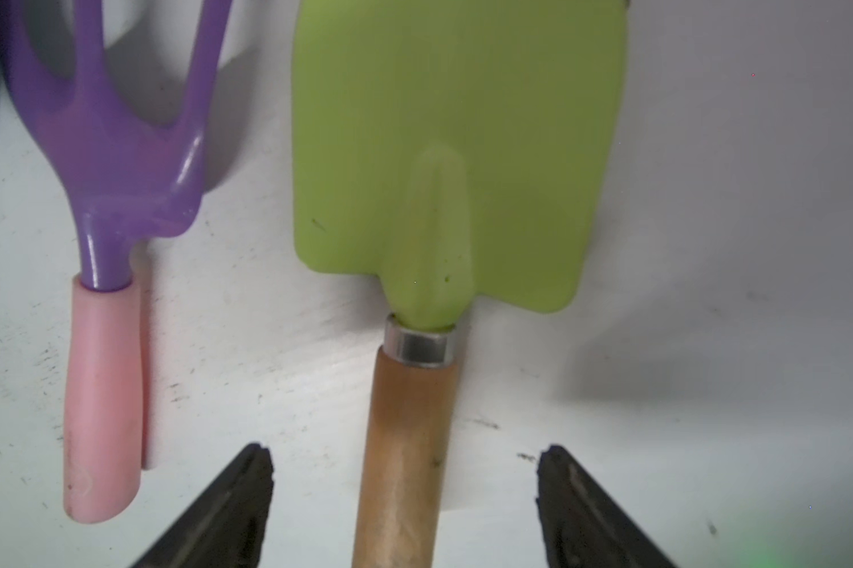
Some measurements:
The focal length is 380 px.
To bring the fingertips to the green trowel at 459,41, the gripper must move 1 cm to the right, 9 cm up and 3 cm forward.
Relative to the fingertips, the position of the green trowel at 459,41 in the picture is higher.
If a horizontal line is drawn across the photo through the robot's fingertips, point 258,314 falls above it.
